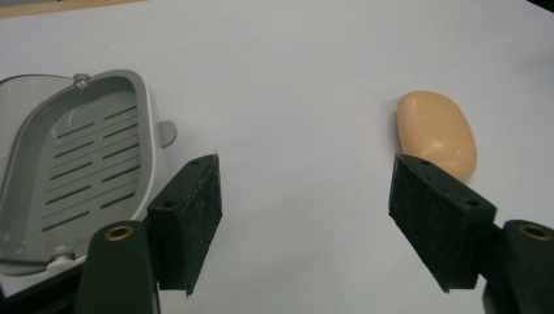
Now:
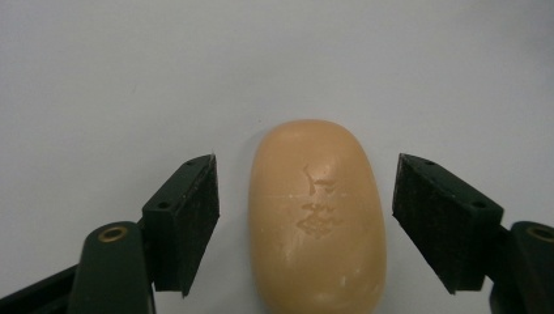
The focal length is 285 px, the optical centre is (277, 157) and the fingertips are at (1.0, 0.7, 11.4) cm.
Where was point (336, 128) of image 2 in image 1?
[440, 99]
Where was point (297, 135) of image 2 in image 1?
[415, 100]
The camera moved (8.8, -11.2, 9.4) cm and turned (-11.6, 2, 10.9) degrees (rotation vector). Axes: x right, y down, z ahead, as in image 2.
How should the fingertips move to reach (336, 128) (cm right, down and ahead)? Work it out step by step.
Same point in image 1: (440, 99)
Lens distortion: small
With the camera's turn undone = (440, 99) rotated by (11.6, -2, -10.9) degrees = (419, 6)
Shift in y = 6 - 128 = -122 px
Pixels from centre = 6 - 157 = -151 px
Depth = (focal length * move down - pixels from centre * move ahead) / shift = (285 * (-11.2) - (-151) * 9.4) / (-122) = (-3192 - (-1419.4)) / (-122) = -1772.6 / (-122) = 14.5 cm
Right of the camera = (x - centre x) * depth / focal length = (336 - 277) * 14.5 / 285 = 3.0 cm
Down from the camera = (y - centre y) * depth / focal length = (128 - 157) * 14.5 / 285 = -1.5 cm
Offset = (right, down, depth) - fingertips = (3.0, -1.5, 14.5) - (1.0, 0.7, 11.4) = (2.0, -2.2, 3.1) cm
If I closed now, would that point be between the fingertips? no
